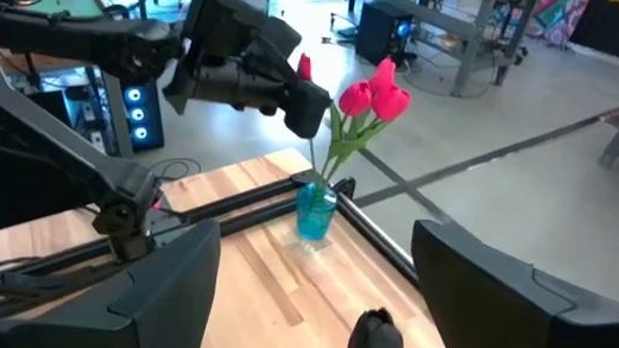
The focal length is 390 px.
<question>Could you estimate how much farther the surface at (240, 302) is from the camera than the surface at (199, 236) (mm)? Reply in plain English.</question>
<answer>Estimated 489 millimeters.</answer>
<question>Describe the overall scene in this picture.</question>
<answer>A black robot arm reaches across a wooden tabletop towards pinkish-red artificial-looking flowers in a small container. Dark gripper fingers frame the bottom of the view. Behind the table is a grey floor with dark lines, some computer equipment and metal framework.</answer>
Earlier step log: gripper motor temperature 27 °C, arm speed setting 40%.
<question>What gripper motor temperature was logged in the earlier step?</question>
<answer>The gripper motor temperature was logged as 27 °C.</answer>
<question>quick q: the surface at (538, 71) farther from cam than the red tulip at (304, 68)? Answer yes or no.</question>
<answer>Yes.</answer>
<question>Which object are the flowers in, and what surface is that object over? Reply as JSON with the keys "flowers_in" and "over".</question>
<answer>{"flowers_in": "vase", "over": "wooden table"}</answer>
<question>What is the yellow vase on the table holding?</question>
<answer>The vase is blue, not yellow; it holds flowers.</answer>
